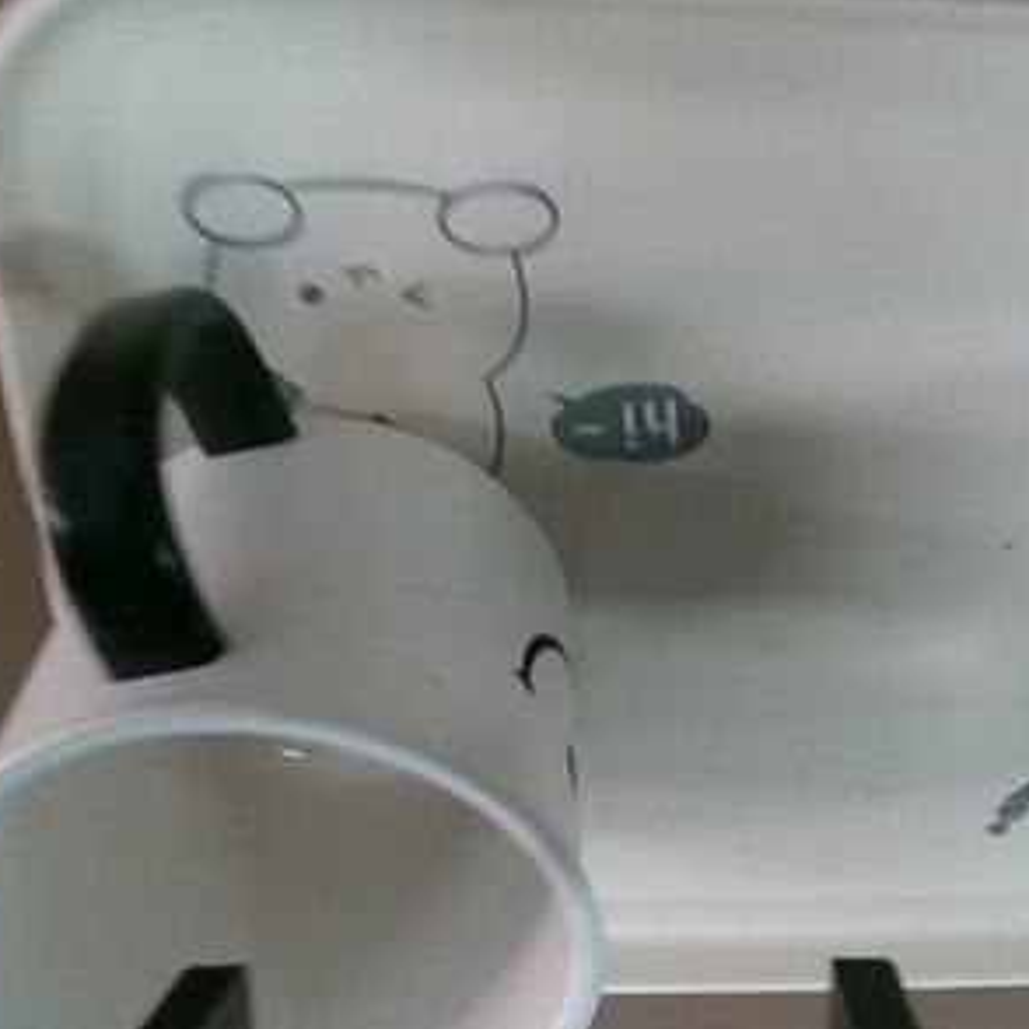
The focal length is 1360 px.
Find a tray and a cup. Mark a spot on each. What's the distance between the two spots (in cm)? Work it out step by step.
Tray: pixel (803, 285), depth ≈ 23.0 cm
Cup: pixel (351, 670), depth ≈ 17.8 cm
Offset in the image plane ≈ 8.8 cm
Depth offset = 23.0 − 17.8 = 5.2 cm
Distance = √(offset in the image plane² + depth offset²) = √(8.8² + 5.2²) = 10.2 cm
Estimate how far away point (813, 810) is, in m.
0.30
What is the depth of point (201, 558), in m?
0.20
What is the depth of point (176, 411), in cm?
23.3
